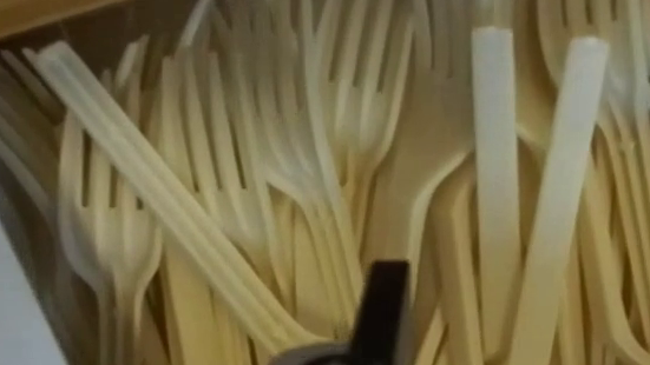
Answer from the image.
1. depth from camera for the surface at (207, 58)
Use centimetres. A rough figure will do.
22cm
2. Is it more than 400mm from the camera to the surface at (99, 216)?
no
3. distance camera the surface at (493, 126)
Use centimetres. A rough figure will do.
20cm
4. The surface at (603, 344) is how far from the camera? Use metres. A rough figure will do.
0.23m
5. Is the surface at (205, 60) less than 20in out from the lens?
yes
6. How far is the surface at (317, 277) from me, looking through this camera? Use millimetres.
239mm
